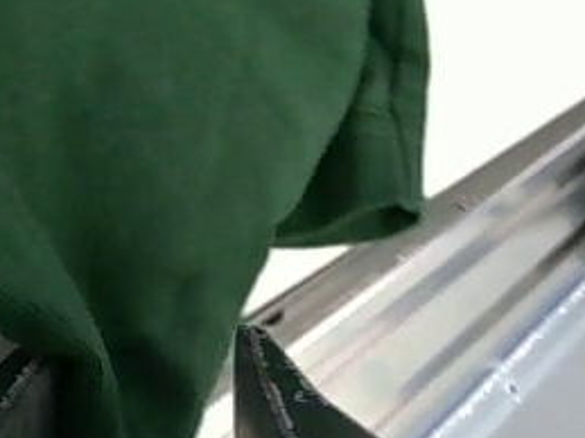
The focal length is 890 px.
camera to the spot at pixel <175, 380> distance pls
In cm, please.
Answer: Looks like 17.2 cm.
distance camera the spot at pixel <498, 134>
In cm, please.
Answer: Somewhere near 31.9 cm.
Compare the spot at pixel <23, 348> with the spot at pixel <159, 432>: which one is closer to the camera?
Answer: Pretty sure it's the spot at pixel <23, 348>.
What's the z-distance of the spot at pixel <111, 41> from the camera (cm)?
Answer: Close to 15.7 cm.
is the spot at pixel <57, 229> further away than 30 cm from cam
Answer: Nope
